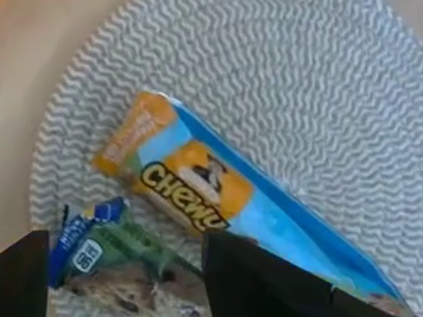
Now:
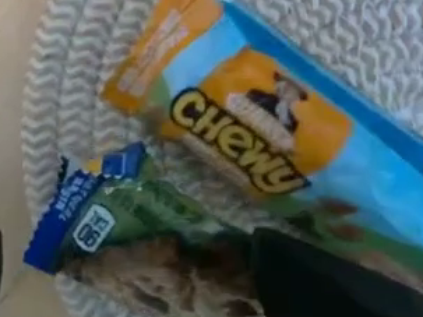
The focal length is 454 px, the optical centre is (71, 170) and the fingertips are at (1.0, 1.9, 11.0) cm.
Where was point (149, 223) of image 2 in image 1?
[126, 252]
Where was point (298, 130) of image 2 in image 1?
[221, 191]
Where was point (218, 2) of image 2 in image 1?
[172, 107]
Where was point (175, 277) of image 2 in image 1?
[142, 288]
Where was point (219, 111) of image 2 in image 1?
[174, 177]
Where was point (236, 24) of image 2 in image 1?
[185, 124]
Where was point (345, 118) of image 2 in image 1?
[249, 183]
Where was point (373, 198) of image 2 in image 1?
[265, 235]
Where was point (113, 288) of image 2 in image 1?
[100, 297]
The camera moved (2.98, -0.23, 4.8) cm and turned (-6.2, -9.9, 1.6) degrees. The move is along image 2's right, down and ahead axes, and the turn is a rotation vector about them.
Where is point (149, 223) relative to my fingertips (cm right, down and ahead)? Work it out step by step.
In image 1: (126, 252)
Lens distortion: small
Without the rotation = (126, 252) rotated by (6.2, 9.9, -1.6) degrees = (209, 201)
Parallax in x = 209 - 149 = 60 px
Pixels from centre = 209 - 71 = 138 px
Depth = (focal length * move right - pixels from centre * move ahead) / parallax = (454 * 2.98 - 138 * 4.8) / 60 = (1352.92 - 662.4) / 60 = 690.52 / 60 = 11.5 cm
Right of the camera = (x - centre x) * depth / focal length = (149 - 71) * 11.5 / 454 = 2.0 cm
Down from the camera = (y - centre y) * depth / focal length = (223 - 170) * 11.5 / 454 = 1.3 cm
Offset = (right, down, depth) - fingertips = (2.0, 1.3, 11.5) - (1.0, 1.9, 11.0) = (1.0, -0.6, 0.5) cm
Would closing now pinch that exact spot? maybe
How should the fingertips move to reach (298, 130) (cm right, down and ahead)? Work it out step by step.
In image 1: (221, 191)
Lens distortion: small, but the point shifts too little to triangulate reliably
Depth by eye ~ 10.2 cm
Right of the camera = (x - centre x) * depth / focal length = (298 - 71) * 10.2 / 454 = 5.1 cm
Down from the camera = (y - centre y) * depth / focal length = (130 - 170) * 10.2 / 454 = -0.9 cm
Offset = (right, down, depth) - fingertips = (5.1, -0.9, 10.2) - (1.0, 1.9, 11.0) = (4.1, -2.8, -0.8) cm
Would closing now pinch that exact spot? no
